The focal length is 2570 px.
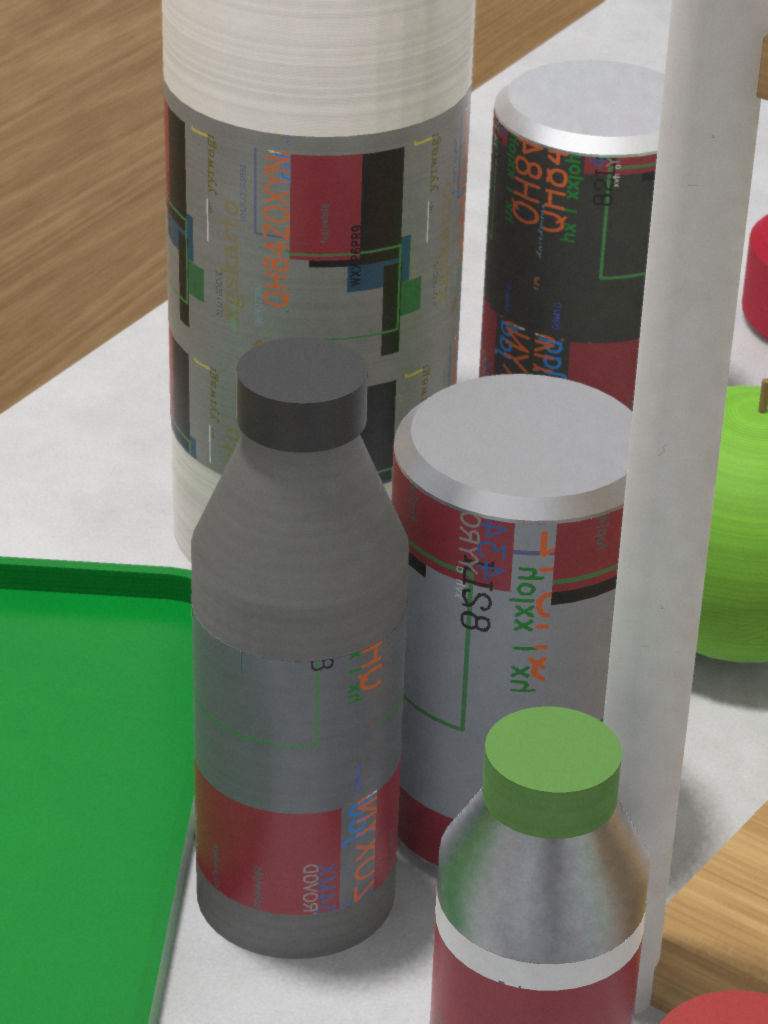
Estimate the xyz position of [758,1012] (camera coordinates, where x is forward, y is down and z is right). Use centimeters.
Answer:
(39.7, 7.7, 5.8)

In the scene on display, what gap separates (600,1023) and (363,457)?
0.140 meters

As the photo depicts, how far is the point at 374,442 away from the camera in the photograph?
754 mm

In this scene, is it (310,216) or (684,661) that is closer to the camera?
(684,661)

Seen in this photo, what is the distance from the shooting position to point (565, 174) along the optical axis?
783 mm

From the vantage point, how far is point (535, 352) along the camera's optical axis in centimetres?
82.0

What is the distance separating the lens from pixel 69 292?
1332 millimetres

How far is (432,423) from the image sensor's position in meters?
0.636

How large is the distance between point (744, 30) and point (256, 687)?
200 mm

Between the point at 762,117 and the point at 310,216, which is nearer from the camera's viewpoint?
the point at 310,216

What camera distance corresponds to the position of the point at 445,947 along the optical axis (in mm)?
581

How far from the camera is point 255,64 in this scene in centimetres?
68.7

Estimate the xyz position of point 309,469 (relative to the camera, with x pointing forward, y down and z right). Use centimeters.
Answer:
(58.4, -1.0, -1.7)

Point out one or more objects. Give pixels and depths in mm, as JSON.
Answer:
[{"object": "bottle", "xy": [541, 882], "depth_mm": 558}]

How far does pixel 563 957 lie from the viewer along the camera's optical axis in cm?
56.4

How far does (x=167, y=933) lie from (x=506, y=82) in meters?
0.560

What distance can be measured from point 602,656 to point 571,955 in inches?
3.84

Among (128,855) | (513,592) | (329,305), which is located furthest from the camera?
(329,305)
